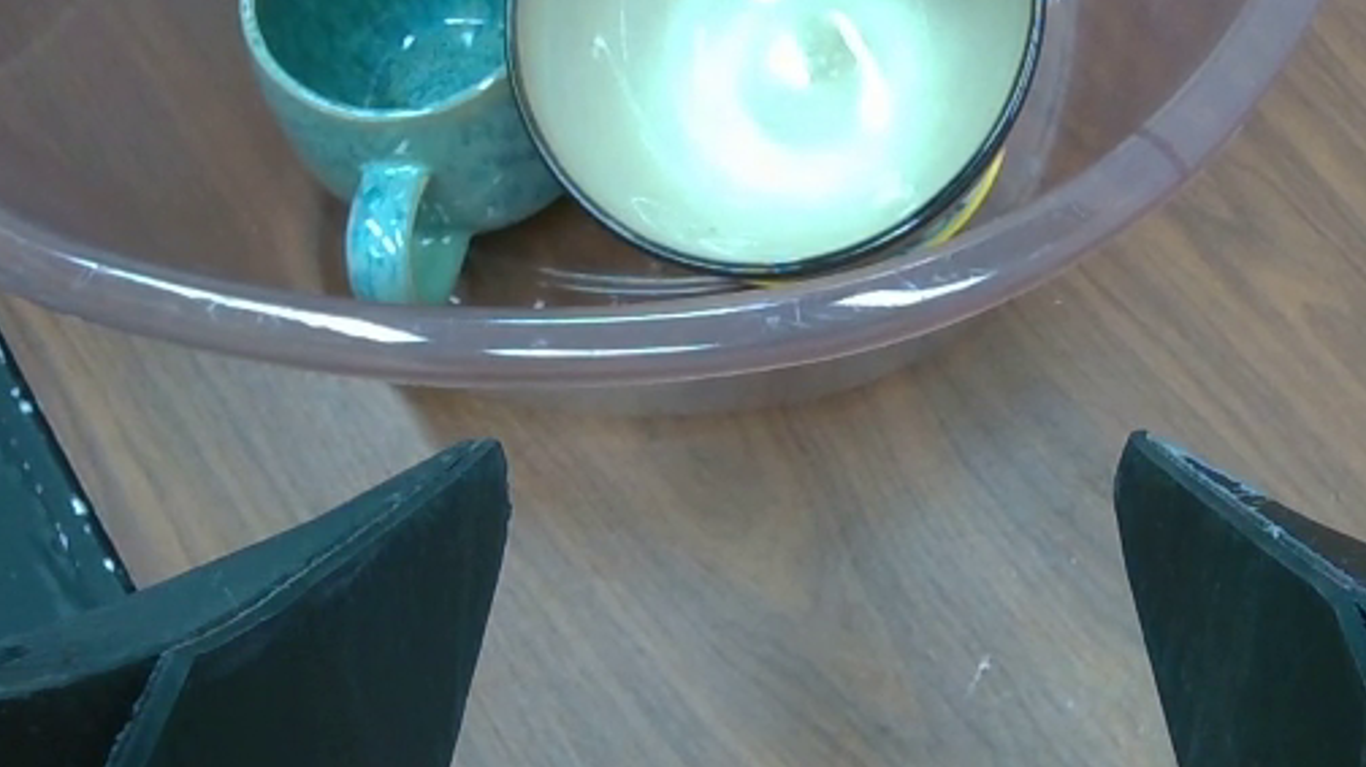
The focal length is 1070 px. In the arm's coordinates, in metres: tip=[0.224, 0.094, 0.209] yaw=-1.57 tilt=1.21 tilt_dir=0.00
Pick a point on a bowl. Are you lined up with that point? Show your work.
Bowl: pixel (776, 4)
Spot straight below the gripper: (816, 598)
Gap right in the picture ~ -0.011 m
Gap up in the picture ~ 0.155 m
Picture right, in the arm's axes = (cos(yaw), sin(yaw)) = (cos(-1.57), sin(-1.57)) = (0.001, -1.000)
Picture up, in the arm's axes = (-sin(yaw), cos(yaw)) = (1.000, 0.001)
Move = gap right * picture right + gap up * picture up = -0.011 * (0.001, -1.000) + 0.155 * (1.000, 0.001) = (0.155, 0.011) m
Goal = tip + move = (0.224, 0.094) + (0.155, 0.011) = (0.379, 0.105) m
Length of the move = sqrt(0.155**2 + 0.011**2) = 0.155 m
Lined up (within 0.02 m)? 0.155 >= 0.02, so no
